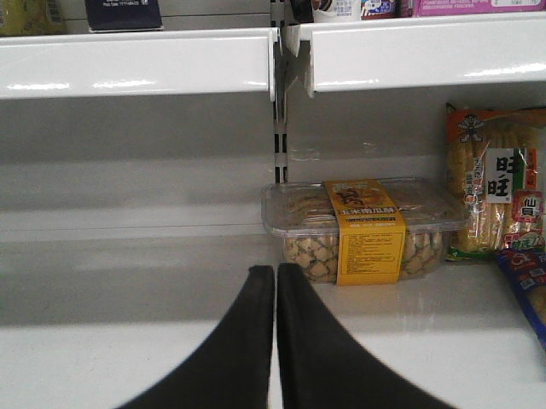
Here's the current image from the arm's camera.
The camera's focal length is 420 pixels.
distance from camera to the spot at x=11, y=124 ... 0.610 meters
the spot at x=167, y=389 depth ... 0.062 meters
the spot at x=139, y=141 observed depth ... 0.609 meters
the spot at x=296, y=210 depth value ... 0.515 meters
